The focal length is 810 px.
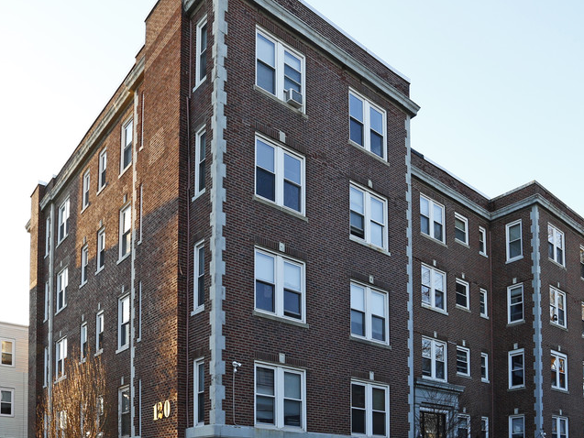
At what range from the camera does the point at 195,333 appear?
68.7 feet

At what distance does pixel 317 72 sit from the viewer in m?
24.7

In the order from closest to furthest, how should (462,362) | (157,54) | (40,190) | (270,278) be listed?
1. (270,278)
2. (157,54)
3. (462,362)
4. (40,190)

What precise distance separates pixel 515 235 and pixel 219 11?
19.7 m

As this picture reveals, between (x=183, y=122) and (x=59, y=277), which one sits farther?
(x=59, y=277)

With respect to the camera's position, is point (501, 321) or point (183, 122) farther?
point (501, 321)

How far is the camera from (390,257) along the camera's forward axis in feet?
84.8

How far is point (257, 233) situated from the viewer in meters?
21.4

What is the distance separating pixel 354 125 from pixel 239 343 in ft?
29.6

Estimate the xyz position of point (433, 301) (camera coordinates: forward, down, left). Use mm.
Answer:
(31969, 3287, -5660)

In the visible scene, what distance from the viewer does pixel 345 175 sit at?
24736mm

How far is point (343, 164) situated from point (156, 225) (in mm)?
5899

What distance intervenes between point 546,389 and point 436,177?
10.4 meters

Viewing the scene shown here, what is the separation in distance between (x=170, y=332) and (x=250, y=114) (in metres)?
6.24

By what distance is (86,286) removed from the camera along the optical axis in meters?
31.4

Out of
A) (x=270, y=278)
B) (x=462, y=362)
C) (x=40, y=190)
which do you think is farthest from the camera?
(x=40, y=190)

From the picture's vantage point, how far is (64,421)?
24481mm

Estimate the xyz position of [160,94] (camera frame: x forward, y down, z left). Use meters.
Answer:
(24.88, -3.73, 3.93)

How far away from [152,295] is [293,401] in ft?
17.8

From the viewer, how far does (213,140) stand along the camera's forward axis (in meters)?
21.2

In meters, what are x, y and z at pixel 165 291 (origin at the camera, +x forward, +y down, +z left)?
(22.69, 2.03, 3.51)

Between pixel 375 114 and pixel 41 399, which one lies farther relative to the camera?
pixel 41 399

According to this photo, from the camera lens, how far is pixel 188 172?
22780mm
